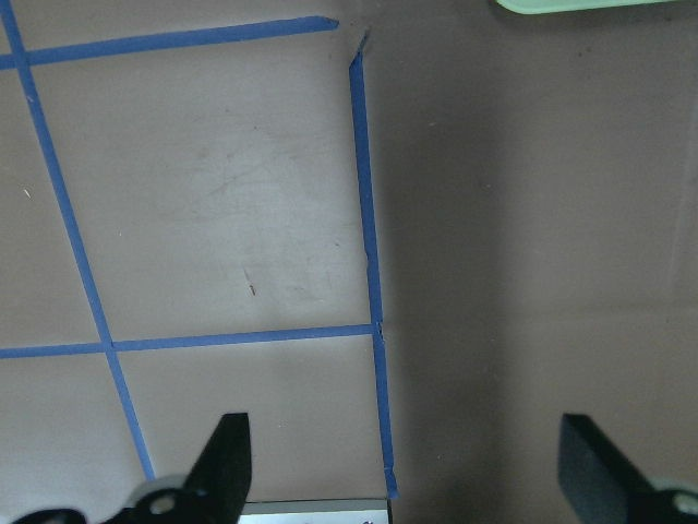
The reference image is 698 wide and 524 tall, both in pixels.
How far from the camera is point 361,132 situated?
0.373 m

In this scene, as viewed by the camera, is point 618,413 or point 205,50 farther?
point 618,413

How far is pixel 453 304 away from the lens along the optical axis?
421mm

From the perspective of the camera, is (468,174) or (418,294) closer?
(468,174)

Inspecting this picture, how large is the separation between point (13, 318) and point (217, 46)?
298 millimetres

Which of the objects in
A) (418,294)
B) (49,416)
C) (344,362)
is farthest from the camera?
(49,416)

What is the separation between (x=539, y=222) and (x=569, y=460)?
28.2cm

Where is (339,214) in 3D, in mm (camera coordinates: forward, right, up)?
(396, -10, 39)

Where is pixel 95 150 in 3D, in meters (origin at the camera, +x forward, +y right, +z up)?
(0.385, -0.195, 0.087)

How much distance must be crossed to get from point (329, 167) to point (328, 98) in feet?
0.163

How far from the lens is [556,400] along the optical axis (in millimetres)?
451

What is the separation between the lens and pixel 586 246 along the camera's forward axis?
1.305 ft

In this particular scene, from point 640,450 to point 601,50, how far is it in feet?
1.160

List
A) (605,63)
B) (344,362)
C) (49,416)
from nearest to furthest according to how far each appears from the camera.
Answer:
(605,63) < (344,362) < (49,416)

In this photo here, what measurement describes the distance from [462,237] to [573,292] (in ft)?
0.339

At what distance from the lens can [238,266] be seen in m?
0.416

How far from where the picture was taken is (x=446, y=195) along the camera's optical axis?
38.8 cm

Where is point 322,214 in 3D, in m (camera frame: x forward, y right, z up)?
(0.397, -0.023, 0.039)

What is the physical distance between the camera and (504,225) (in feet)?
1.295

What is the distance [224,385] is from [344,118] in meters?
0.259

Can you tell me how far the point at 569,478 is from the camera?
0.453ft

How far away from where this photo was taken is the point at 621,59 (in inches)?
13.72
